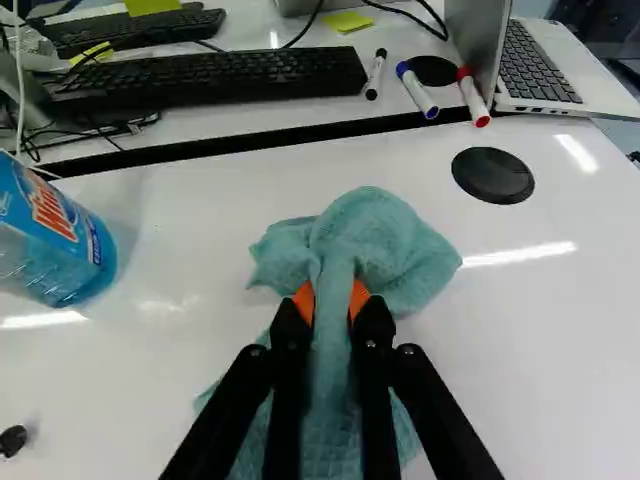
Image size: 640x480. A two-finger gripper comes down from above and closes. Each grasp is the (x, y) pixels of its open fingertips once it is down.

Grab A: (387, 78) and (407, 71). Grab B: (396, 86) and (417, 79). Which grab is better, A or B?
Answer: B

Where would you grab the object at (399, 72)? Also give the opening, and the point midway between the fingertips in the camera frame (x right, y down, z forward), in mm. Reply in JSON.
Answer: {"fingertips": [[395, 91], [427, 88]], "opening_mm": 47, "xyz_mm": [118, -229, 342]}

